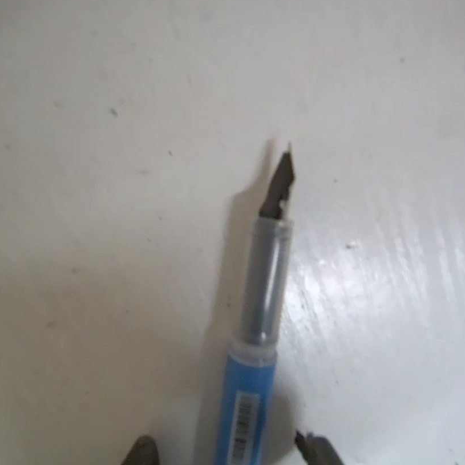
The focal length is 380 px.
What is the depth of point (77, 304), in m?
0.087
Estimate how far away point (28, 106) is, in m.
0.077
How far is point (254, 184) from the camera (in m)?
0.088
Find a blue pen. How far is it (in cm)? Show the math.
Pixel: (253, 348)
Edges: (226, 365), (273, 371)
Size in pixels = √((273 − 226)² + (371 − 365)²) = 47 px
Real size ≈ 1.2 cm
Distance from the camera = focal length × real size / size in pixels = 380 × 1.2 / 47 = 9.7 cm
